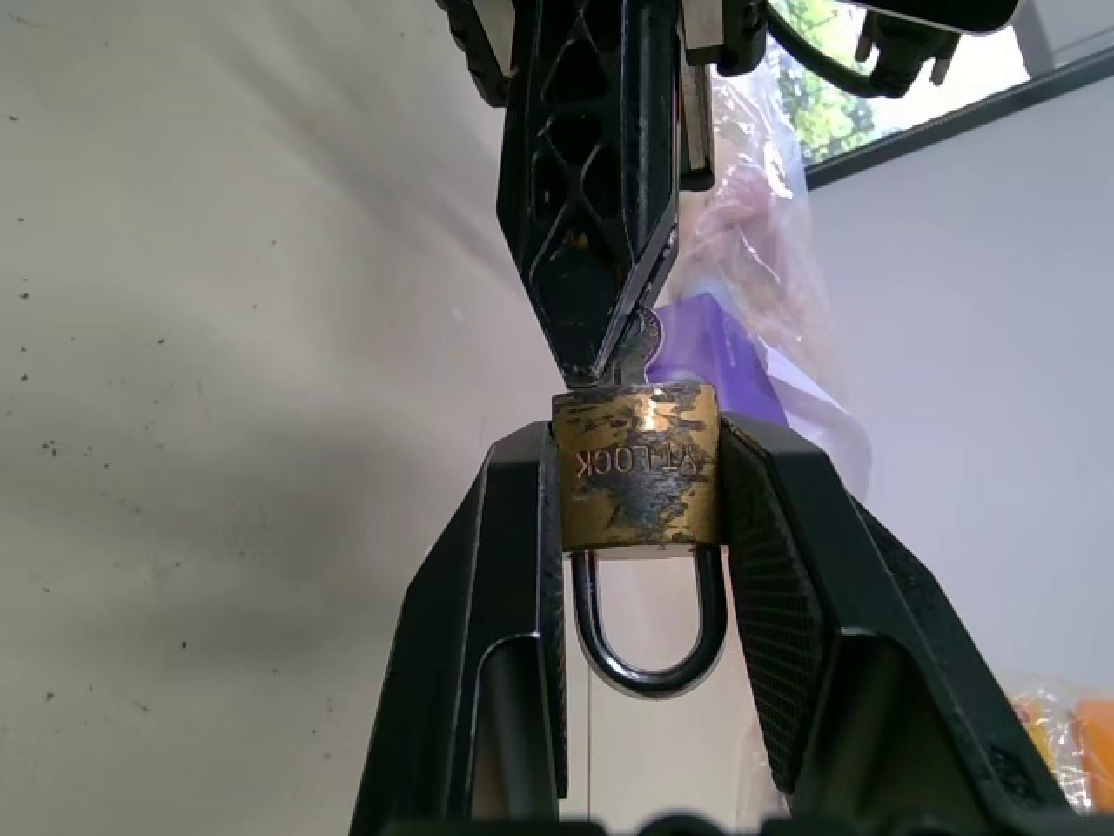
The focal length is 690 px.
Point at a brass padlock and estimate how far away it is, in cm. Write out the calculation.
Pixel: (639, 460)
Opposite edges: (635, 386), (642, 545)
Size in pixels = √((642 − 635)² + (545 − 386)²) = 159 px
Physical size ≈ 2.2 cm
Distance from the camera = focal length × physical size ÷ size in pixels = 690 × 2.2 ÷ 159 = 9.5 cm
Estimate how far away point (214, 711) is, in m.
0.15
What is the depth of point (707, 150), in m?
0.16
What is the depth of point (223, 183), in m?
0.20
